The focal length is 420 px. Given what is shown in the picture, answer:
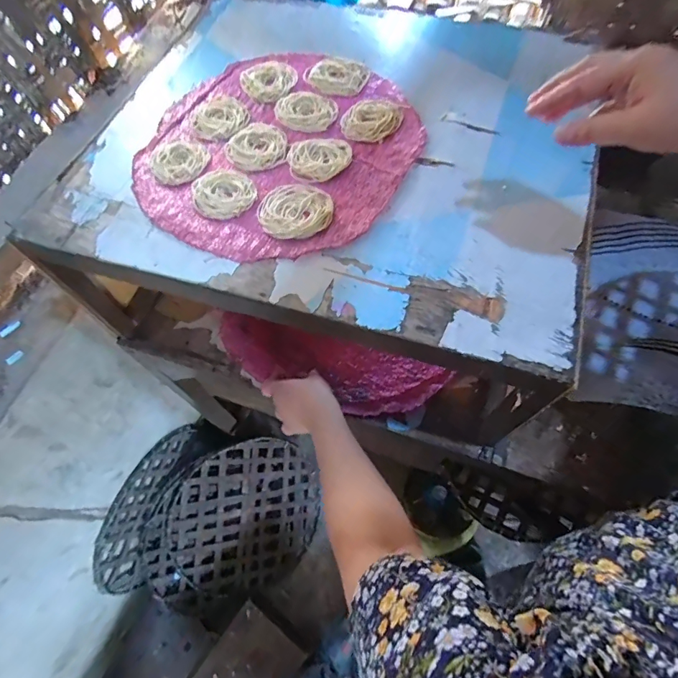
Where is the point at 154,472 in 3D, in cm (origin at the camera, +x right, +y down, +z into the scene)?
(-44.7, 32.2, 101.1)

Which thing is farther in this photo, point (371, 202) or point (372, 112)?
point (372, 112)

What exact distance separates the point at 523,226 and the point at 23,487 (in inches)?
32.34

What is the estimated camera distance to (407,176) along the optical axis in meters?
0.471

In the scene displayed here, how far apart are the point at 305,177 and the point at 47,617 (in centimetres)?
96.8

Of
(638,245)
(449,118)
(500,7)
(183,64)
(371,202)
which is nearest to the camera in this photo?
(371,202)

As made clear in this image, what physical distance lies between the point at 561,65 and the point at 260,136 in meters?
0.395

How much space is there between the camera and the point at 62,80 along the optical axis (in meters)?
0.697

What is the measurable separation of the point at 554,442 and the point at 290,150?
1.661 ft

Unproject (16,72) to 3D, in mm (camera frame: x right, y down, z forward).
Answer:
(-492, -408, 640)

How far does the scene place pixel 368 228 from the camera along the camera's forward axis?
44.1cm

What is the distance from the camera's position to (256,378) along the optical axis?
62.5cm

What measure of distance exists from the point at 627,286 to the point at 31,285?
3.192 ft

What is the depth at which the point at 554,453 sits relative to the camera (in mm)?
557

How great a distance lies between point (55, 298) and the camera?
2.202 ft

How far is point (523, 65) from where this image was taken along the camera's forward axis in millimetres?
545

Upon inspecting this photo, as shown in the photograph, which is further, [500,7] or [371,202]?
[500,7]

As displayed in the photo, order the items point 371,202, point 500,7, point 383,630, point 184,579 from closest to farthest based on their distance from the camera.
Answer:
point 383,630, point 371,202, point 500,7, point 184,579

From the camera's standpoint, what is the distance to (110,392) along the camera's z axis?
80.7 centimetres

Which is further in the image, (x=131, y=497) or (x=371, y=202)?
(x=131, y=497)

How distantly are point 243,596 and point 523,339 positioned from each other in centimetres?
109.5

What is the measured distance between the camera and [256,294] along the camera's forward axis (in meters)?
0.408

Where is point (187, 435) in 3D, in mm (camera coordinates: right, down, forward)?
(-402, 257, 1115)
